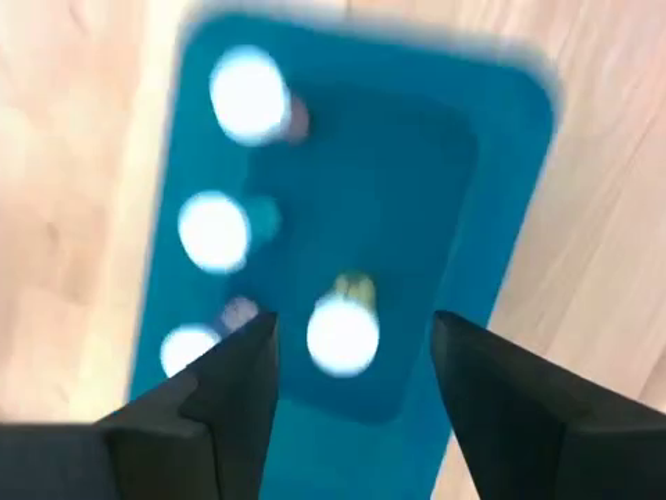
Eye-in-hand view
**Question:** What's the depth to point x=36, y=90 (mm)? Number only.
**Answer:** 231

**Question:** what depth is point x=559, y=350 at
[mm] Number only.
**Answer:** 217

**Question:** How far does point x=555, y=471 lie from the point of view of this shot (mm)? Number only.
**Answer:** 61

**Question:** Quick check: how far is point x=559, y=350 from point x=90, y=365 (mm)? Number only.
**Answer:** 253

**Question:** How far back from the lens is point x=242, y=142 (mm)? Number only.
**Answer:** 218

